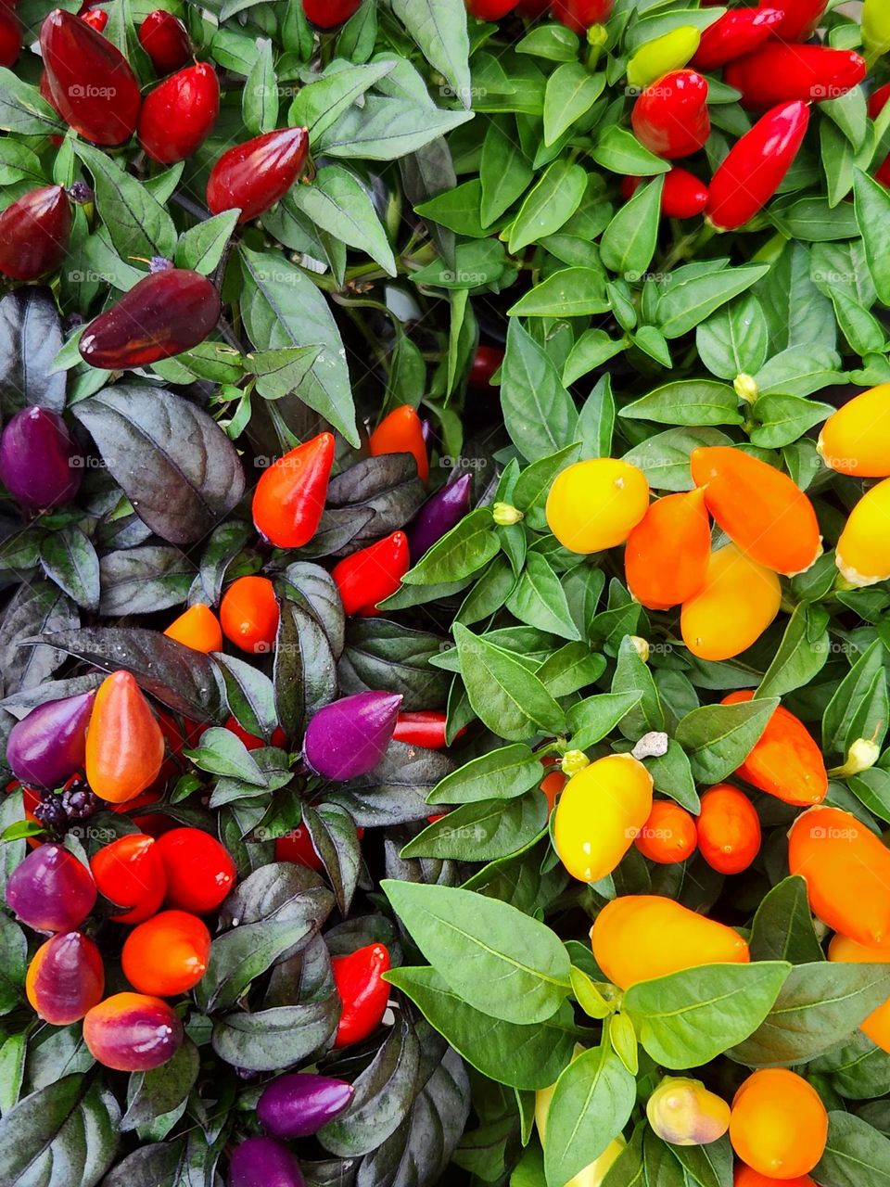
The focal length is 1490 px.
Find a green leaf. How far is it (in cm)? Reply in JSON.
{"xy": [486, 950], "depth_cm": 27.0}
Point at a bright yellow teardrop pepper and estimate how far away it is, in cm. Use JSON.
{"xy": [602, 816], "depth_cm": 26.9}
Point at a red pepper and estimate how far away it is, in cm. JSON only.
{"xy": [152, 321], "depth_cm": 28.1}
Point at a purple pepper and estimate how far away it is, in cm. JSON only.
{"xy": [351, 734], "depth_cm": 29.3}
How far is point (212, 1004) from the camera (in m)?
0.287
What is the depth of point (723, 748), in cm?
29.1
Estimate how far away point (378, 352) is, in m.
0.384
